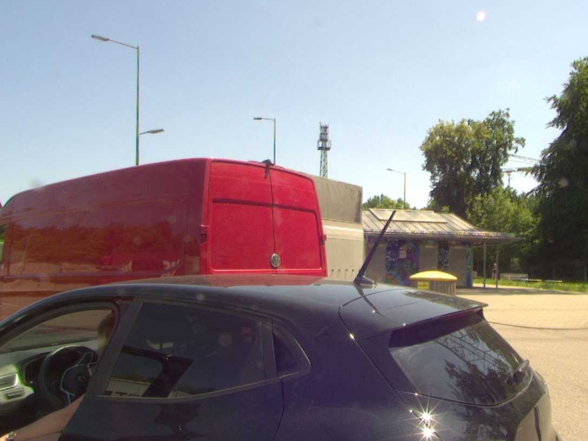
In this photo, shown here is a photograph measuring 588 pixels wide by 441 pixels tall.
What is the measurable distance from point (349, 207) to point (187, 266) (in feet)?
15.2

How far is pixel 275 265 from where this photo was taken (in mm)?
5523

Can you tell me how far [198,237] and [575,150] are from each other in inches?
1988

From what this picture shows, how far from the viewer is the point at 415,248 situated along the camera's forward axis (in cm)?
2915

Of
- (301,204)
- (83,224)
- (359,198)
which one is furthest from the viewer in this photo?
(359,198)

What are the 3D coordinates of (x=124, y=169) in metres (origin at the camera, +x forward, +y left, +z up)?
(6.08, 1.80, 0.52)

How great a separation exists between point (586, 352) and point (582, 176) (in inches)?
1735

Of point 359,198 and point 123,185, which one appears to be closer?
point 123,185

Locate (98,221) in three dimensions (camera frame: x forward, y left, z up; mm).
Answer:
(6269, 2148, -26)

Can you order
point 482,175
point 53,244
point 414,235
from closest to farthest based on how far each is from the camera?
point 53,244 → point 414,235 → point 482,175

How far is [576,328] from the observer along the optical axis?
39.5ft

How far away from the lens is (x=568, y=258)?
1996 inches

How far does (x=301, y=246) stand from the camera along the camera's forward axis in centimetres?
589

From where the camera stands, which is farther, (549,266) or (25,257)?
(549,266)

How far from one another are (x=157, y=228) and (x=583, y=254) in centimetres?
5177

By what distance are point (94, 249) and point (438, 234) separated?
23.5m

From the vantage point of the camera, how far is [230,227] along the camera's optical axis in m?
5.25

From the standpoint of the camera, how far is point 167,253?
533cm

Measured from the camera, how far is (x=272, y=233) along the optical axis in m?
5.59

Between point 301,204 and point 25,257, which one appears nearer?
point 301,204

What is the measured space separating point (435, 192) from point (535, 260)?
14045mm

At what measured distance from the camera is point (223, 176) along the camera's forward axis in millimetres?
5277

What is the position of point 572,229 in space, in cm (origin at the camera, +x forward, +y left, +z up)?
(4827, -2663, -73)
